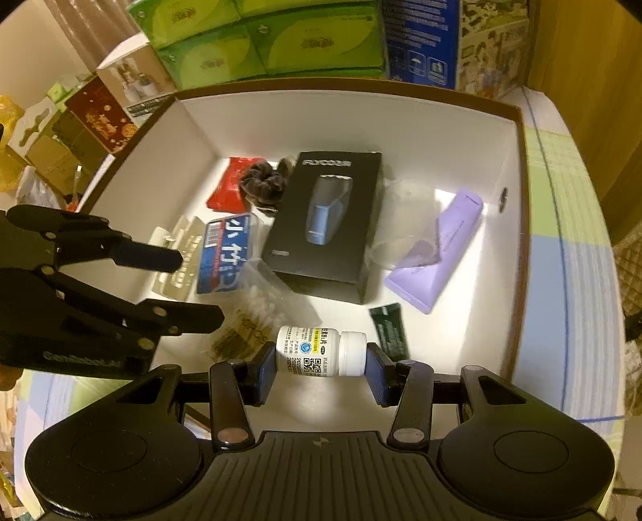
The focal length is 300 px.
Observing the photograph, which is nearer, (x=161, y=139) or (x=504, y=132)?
(x=504, y=132)

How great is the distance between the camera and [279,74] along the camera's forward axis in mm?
279

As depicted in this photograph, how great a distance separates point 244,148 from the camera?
12.28 inches

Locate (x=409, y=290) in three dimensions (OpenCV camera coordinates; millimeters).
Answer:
(70, 10, 226)

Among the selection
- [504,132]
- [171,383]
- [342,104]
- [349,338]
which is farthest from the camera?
[342,104]

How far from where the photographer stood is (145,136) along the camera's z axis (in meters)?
0.246

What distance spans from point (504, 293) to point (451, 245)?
9.5 cm

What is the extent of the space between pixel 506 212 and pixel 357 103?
0.139 m

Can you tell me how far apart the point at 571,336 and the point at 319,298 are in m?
0.227

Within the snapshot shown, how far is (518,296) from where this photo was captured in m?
0.113

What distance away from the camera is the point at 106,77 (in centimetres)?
27.5

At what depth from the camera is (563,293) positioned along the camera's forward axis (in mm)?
202

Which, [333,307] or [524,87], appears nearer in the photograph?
[333,307]

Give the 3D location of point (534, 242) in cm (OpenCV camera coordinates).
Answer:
(20.0, -3.3, 22.6)

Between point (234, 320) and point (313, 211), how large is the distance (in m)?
0.102

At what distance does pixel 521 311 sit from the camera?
0.107 meters

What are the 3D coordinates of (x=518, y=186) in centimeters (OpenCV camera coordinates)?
(11.6, -5.3, 14.2)

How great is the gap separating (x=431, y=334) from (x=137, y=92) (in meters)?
0.473

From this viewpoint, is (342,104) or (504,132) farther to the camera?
(342,104)

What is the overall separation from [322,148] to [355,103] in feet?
0.225

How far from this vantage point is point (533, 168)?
0.837ft

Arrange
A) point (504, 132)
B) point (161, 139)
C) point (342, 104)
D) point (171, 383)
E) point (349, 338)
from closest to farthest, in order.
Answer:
point (171, 383)
point (349, 338)
point (504, 132)
point (342, 104)
point (161, 139)

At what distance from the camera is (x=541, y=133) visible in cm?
27.1
